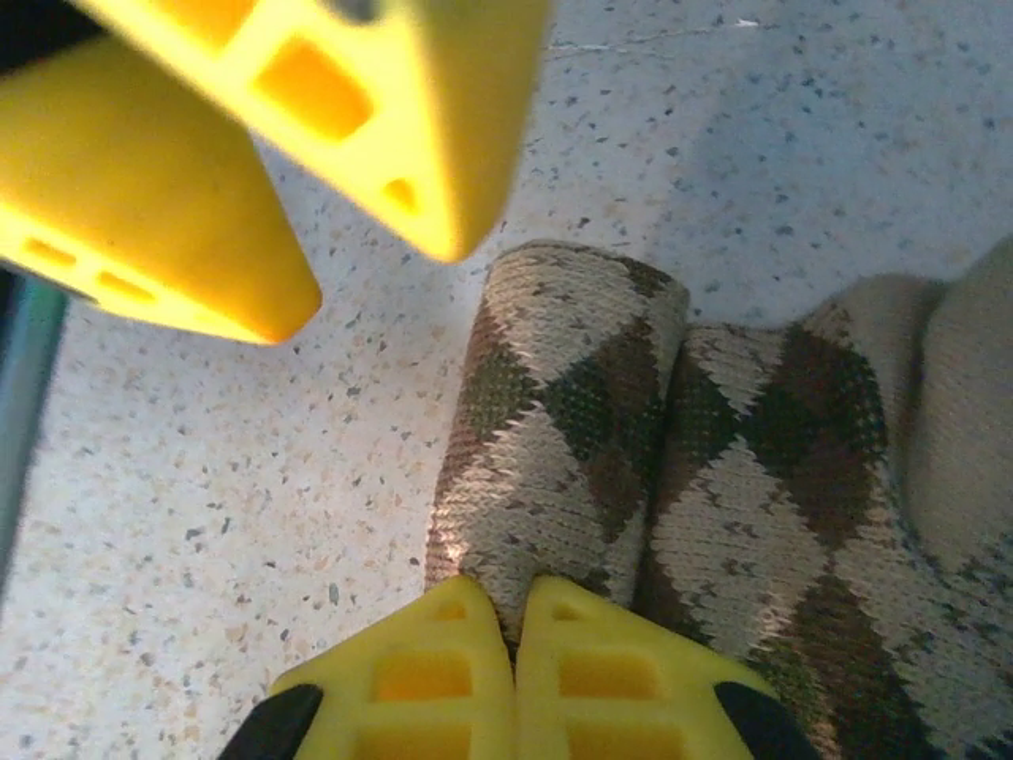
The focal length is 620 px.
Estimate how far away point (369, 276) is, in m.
0.17
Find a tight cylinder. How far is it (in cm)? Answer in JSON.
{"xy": [546, 429], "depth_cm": 9.3}
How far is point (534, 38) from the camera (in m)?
0.07
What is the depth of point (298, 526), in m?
0.14
